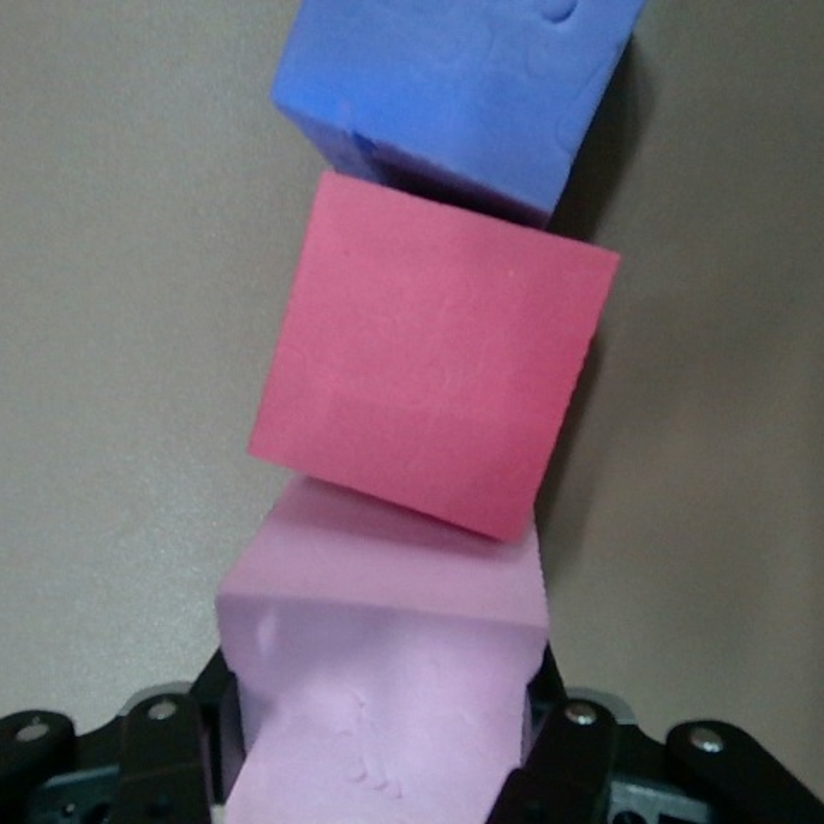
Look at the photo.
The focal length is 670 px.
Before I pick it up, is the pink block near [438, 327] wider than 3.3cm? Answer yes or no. yes
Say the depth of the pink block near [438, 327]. approx. 131mm
